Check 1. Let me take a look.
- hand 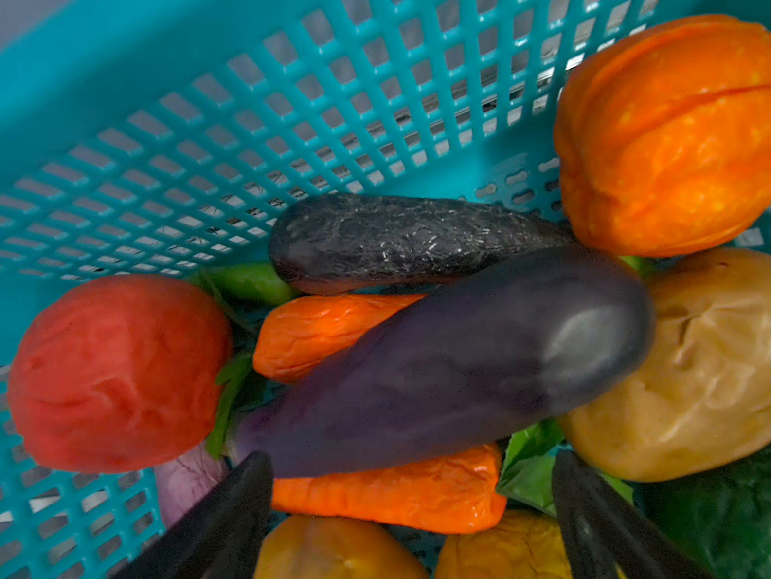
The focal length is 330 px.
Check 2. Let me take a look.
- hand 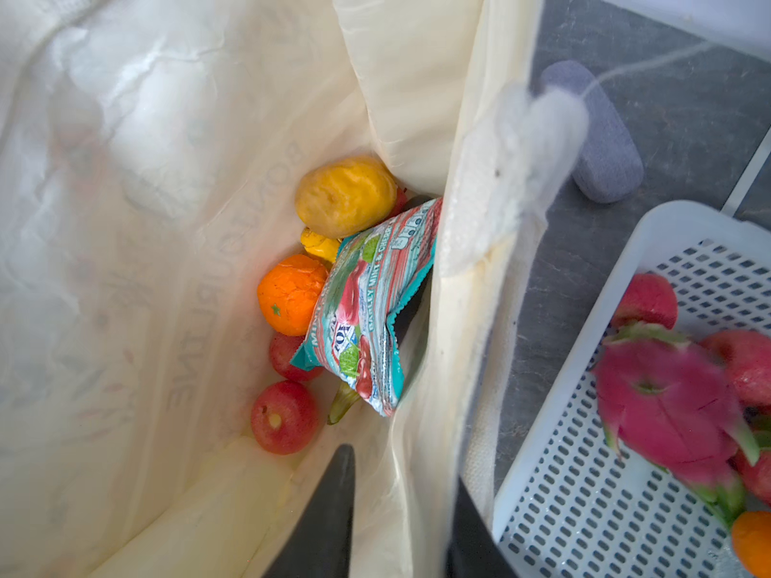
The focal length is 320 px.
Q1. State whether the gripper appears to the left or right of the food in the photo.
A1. Right

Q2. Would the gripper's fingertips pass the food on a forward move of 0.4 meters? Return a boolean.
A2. True

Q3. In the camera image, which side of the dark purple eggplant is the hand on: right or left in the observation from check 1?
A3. Left

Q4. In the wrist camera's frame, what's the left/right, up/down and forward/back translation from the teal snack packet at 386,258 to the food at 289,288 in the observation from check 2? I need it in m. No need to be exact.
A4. 0.08 meters left, then 0.02 meters down, then 0.08 meters forward

